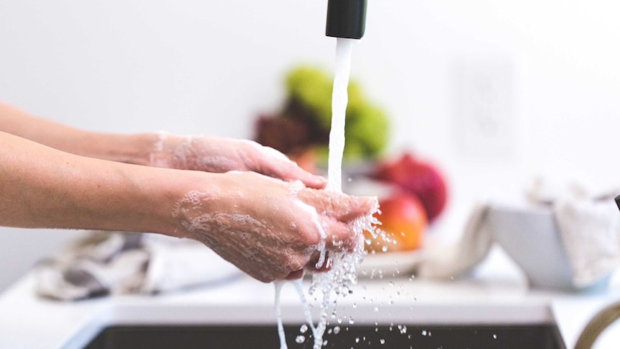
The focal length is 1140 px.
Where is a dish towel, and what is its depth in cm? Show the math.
Location: (130, 266)
Opposite edges: (35, 272), (238, 269)
Size in pixels = √((238 - 35)² + (272 - 269)²) = 203 px
True size ≈ 25.7 cm
Depth = focal length × true size / size in pixels = 1140 × 25.7 / 203 = 144.3 cm
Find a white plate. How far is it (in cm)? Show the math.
Location: (390, 263)
Opposite edges: (357, 269), (424, 257)
Size in pixels = √((424 - 357)² + (269 - 257)²) = 68 px
True size ≈ 8.7 cm
Depth = focal length × true size / size in pixels = 1140 × 8.7 / 68 = 145.9 cm
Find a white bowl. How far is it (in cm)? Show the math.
Location: (535, 247)
Opposite edges: (492, 205), (593, 291)
Size in pixels = √((593 - 492)² + (291 - 205)²) = 133 px
True size ≈ 16.3 cm
Depth = focal length × true size / size in pixels = 1140 × 16.3 / 133 = 139.7 cm
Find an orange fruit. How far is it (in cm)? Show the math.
Location: (398, 224)
Opposite edges: (378, 251), (417, 198)
Size in pixels = √((417 - 378)² + (251 - 198)²) = 66 px
True size ≈ 8.8 cm
Depth = focal length × true size / size in pixels = 1140 × 8.8 / 66 = 152.0 cm
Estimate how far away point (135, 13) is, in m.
1.857
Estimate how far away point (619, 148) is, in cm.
189.2
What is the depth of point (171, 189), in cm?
105.0
